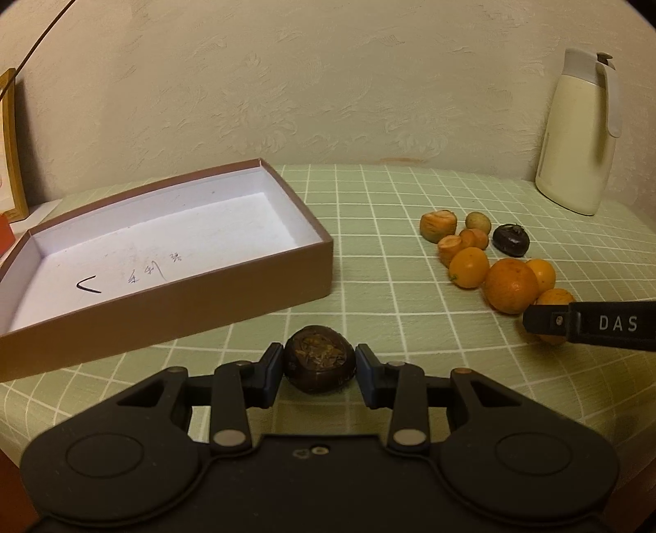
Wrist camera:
- The point at (147, 214) farther than the point at (261, 349) by?
[A] 14 cm
[B] 23 cm
[C] 8 cm
[D] 5 cm
- A
- The point at (108, 150) farther than the point at (104, 287) by?
[A] 11 cm
[B] 20 cm
- B
- The point at (445, 287) farther than the point at (442, 364) by?
[A] 4 cm
[B] 3 cm
[C] 2 cm
[D] 6 cm
- D
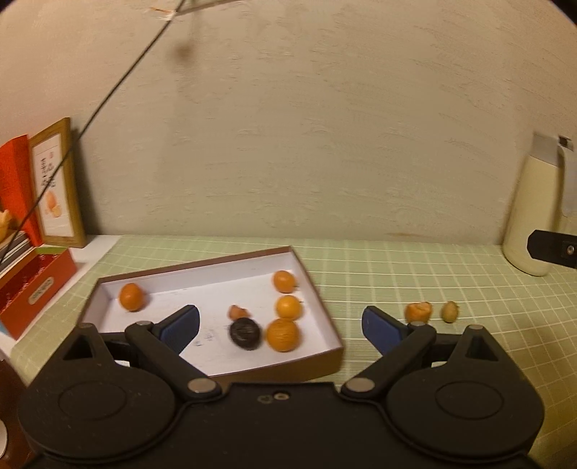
- The point at (240, 204) farther than the point at (211, 122) by?
[A] 8 cm
[B] 16 cm
- A
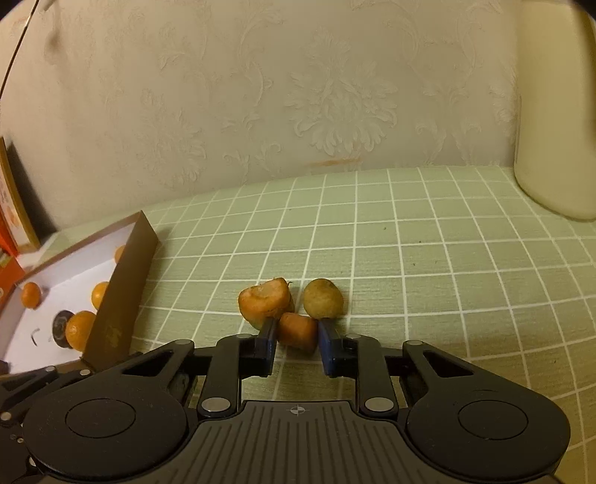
- The point at (117, 106) farther than the point at (507, 122) by?
[A] 5 cm
[B] 8 cm
- B
